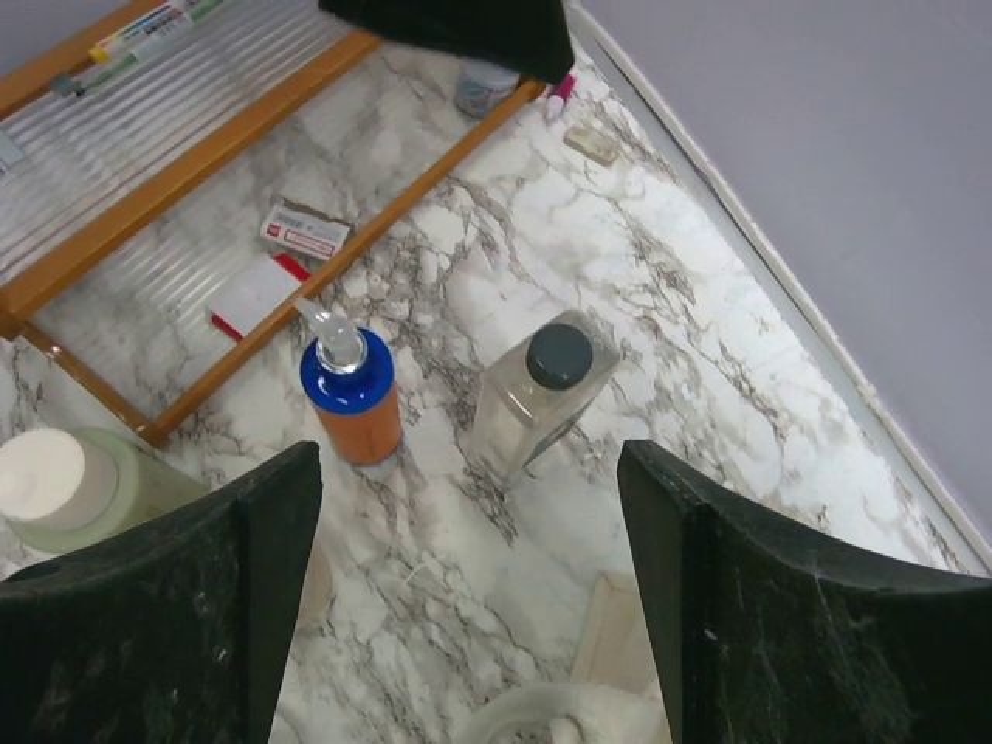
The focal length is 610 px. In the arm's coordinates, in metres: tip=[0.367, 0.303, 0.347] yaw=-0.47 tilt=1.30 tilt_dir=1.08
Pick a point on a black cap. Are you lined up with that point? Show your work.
Black cap: at (560, 352)
Where the gripper would land, going straight down: (435, 582)
Gap right in the image ≈ 0.058 m
Gap up in the image ≈ 0.101 m
Image right, in the arm's axes = (cos(yaw), sin(yaw)) = (cos(-0.47), sin(-0.47)) = (0.892, -0.453)
Image up, in the arm's axes = (-sin(yaw), cos(yaw)) = (0.453, 0.892)
Move = gap right · image right + gap up · image up = 0.058 · (0.892, -0.453) + 0.101 · (0.453, 0.892) = (0.097, 0.064) m
Goal = tip + move = (0.367, 0.303) + (0.097, 0.064) = (0.464, 0.367) m
Distance to move = √(0.097² + 0.064²) = 0.116 m
Lined up (within 0.02 m)? 0.116 ≥ 0.02, so no
